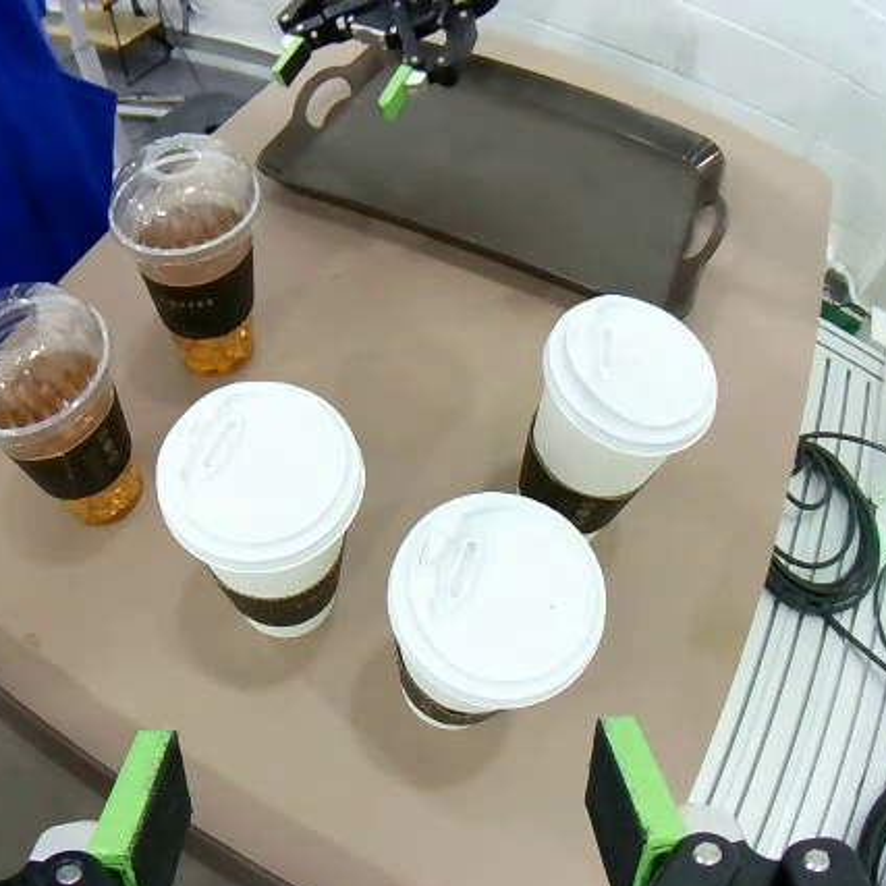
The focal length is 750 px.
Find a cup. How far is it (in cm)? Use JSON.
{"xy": [260, 467], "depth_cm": 31.3}
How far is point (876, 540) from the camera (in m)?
0.615
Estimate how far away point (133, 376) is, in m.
0.537
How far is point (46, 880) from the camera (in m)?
0.090
